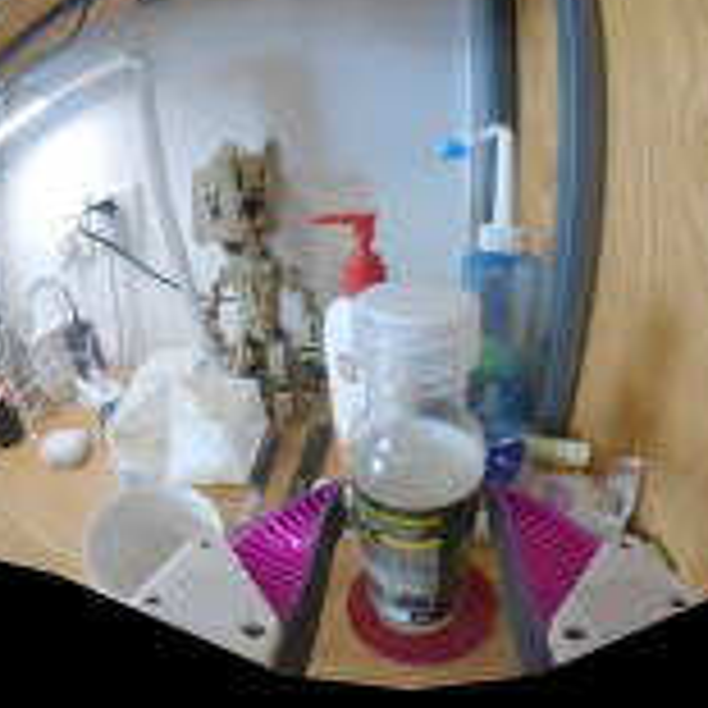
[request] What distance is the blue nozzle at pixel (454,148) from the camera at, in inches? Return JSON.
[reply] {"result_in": 10.4}
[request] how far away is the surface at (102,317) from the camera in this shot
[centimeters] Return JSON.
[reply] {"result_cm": 48.7}
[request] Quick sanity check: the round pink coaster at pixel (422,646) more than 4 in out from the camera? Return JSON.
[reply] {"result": true}
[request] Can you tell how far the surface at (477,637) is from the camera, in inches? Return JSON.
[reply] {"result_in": 6.8}
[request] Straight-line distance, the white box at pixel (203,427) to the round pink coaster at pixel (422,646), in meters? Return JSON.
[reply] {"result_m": 0.212}
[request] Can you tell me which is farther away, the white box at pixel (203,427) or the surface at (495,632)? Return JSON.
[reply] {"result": "white box at pixel (203,427)"}
